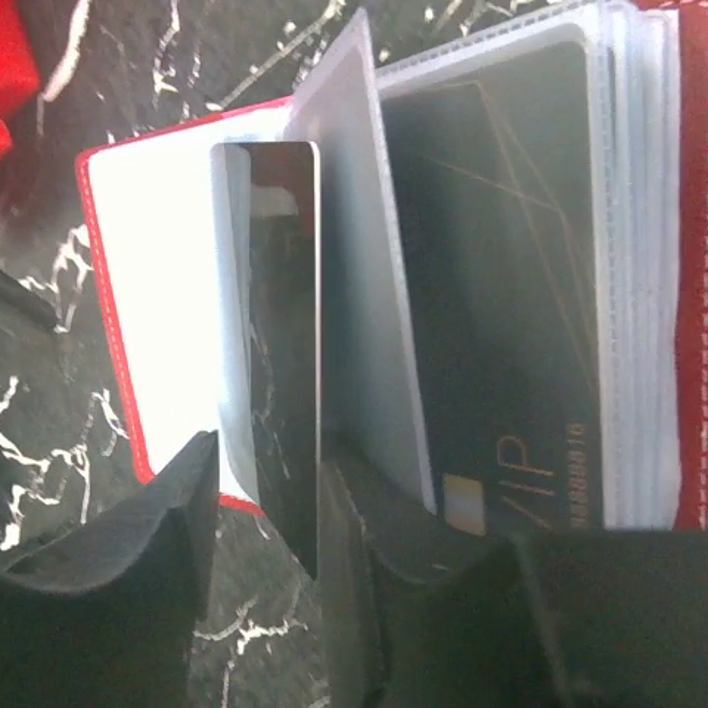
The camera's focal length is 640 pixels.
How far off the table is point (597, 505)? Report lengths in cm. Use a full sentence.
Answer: Point (597, 505) is 2.0 centimeters above the table.
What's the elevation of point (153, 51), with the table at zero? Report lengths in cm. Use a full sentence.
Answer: Relative to the table, the height of point (153, 51) is 0.0 centimeters.
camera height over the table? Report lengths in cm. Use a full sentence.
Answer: The camera is 12.1 centimeters above the table.
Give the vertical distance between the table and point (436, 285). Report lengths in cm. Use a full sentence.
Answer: Point (436, 285) is 1.8 centimeters above the table.
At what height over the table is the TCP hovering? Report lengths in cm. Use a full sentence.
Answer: The fingertips are 1.6 centimeters off the table.
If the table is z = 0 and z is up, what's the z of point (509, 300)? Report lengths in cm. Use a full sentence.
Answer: Point (509, 300) is 1.9 centimeters above the table.
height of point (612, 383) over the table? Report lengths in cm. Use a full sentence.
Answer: Relative to the table, the height of point (612, 383) is 1.9 centimeters.
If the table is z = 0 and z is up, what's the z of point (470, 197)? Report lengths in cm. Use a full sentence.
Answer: Measured up from the table, point (470, 197) is at 2.0 centimeters.
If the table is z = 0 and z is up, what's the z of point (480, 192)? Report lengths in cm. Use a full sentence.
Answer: Relative to the table, the height of point (480, 192) is 2.0 centimeters.
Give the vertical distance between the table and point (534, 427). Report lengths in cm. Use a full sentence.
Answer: Point (534, 427) is 1.9 centimeters above the table.
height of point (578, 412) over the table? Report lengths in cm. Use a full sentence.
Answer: Relative to the table, the height of point (578, 412) is 2.0 centimeters.
